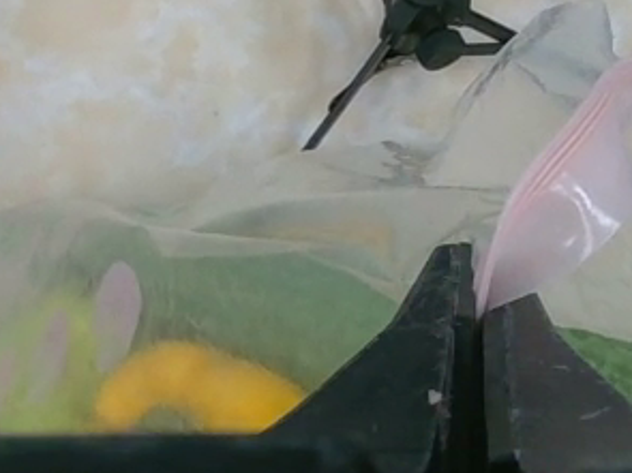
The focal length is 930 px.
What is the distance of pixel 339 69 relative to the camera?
45.3 centimetres

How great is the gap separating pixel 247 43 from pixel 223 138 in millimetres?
51

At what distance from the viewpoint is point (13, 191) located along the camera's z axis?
41.9cm

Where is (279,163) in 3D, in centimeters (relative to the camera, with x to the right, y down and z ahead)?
(-1.5, -3.3, 42.7)

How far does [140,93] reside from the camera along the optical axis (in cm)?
43.9

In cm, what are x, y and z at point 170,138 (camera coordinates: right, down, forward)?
(-6.4, -4.5, 43.4)

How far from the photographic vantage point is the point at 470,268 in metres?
0.135

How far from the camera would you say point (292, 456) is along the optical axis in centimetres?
3.6

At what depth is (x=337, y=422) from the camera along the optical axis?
0.084 metres

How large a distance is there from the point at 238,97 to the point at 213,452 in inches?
16.31

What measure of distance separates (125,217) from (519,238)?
0.994 feet

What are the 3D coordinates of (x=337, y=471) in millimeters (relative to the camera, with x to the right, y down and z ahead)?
(1, 9, 37)

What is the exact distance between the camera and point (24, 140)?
1.402ft

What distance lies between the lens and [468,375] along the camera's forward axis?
0.098m

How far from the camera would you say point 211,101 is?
44.2cm

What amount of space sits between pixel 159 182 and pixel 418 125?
123 mm
